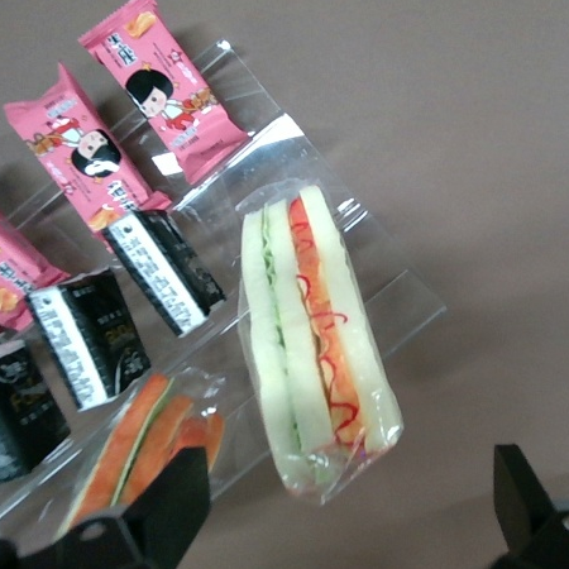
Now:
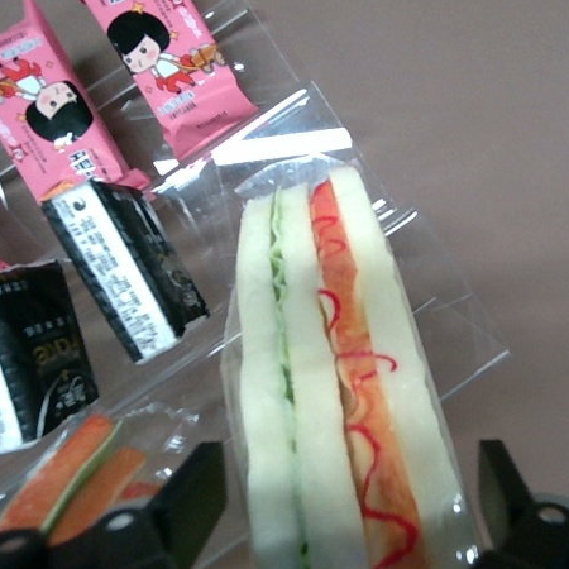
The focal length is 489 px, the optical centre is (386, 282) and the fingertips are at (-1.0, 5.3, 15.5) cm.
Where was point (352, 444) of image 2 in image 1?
[321, 368]
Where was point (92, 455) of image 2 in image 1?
[158, 400]
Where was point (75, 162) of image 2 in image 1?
[111, 191]
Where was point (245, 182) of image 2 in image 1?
[242, 201]
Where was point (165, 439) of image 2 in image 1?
[204, 390]
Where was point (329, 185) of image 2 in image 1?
[300, 200]
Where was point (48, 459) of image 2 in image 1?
[128, 407]
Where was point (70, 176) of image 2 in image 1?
[109, 202]
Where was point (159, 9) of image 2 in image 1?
[163, 65]
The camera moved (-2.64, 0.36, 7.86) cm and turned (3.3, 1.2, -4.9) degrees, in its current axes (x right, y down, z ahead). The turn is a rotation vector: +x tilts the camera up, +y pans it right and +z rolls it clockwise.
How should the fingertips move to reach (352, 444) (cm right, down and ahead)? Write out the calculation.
Same point in image 1: (321, 368)
Lens distortion: small
Without the rotation = (321, 368) rotated by (-3.3, -1.2, 4.9) degrees = (301, 391)
Disparity in y = 391 - 444 = -53 px
Pixels from centre = 391 - 282 = 109 px
Depth = (focal length × move down - pixels from centre × move ahead) / disparity = (489 × 0.36 - 109 × 7.86) / (-53) = (176.04 - 856.74) / (-53) = -680.7 / (-53) = 12.8 cm
Right of the camera = (x - centre x) × depth / focal length = (352 - 386) × 12.8 / 489 = -0.9 cm
Down from the camera = (y - centre y) × depth / focal length = (444 - 282) × 12.8 / 489 = 4.2 cm
From the fingertips = (right, down, depth) - fingertips = (-0.9, 4.2, 12.8) - (-1.0, 5.3, 15.5) = (0.1, -1.1, -2.7) cm
Between the fingers? maybe
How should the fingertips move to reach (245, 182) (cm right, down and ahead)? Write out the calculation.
Same point in image 1: (242, 201)
Lens distortion: small
Without the rotation = (242, 201) rotated by (-3.3, -1.2, 4.9) degrees = (238, 217)
Disparity in y = 217 - 182 = 35 px
Pixels from centre = 217 - 282 = -65 px
Depth = (focal length × move down - pixels from centre × move ahead) / disparity = (489 × 0.36 - (-65) × 7.86) / 35 = (176.04 - (-510.9)) / 35 = 686.94 / 35 = 19.6 cm
Right of the camera = (x - centre x) × depth / focal length = (245 - 386) × 19.6 / 489 = -5.7 cm
Down from the camera = (y - centre y) × depth / focal length = (182 - 282) × 19.6 / 489 = -4.0 cm
From the fingertips = (right, down, depth) - fingertips = (-5.7, -4.0, 19.6) - (-1.0, 5.3, 15.5) = (-4.7, -9.3, 4.1) cm
Between the fingers? no
